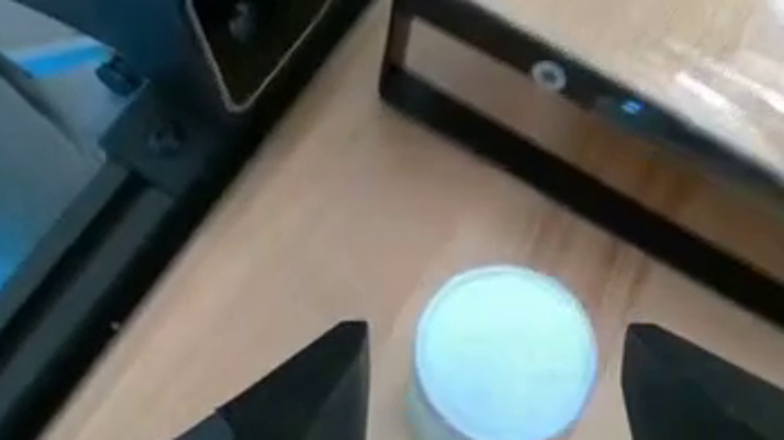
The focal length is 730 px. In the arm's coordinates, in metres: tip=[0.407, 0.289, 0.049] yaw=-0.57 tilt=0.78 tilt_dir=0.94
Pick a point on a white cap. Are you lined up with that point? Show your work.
White cap: pixel (506, 351)
Where the gripper would land if lowered vertically: (498, 370)
Error right in the picture ≈ 0.001 m
Error up in the picture ≈ 0.001 m
Picture right, in the arm's axes = (cos(yaw), sin(yaw)) = (cos(-0.57), sin(-0.57)) = (0.842, -0.540)
Picture up, in the arm's axes = (-sin(yaw), cos(yaw)) = (0.540, 0.842)
Move = error right × picture right + error up × picture up = 0.001 × (0.842, -0.540) + 0.001 × (0.540, 0.842) = (0.001, 0.000) m
Target = tip + move = (0.407, 0.289) + (0.001, 0.000) = (0.408, 0.289) m
Distance to move = √(0.001² + 0.000²) = 0.001 m
Lined up (within 0.02 m)? 0.001 < 0.02, so yes
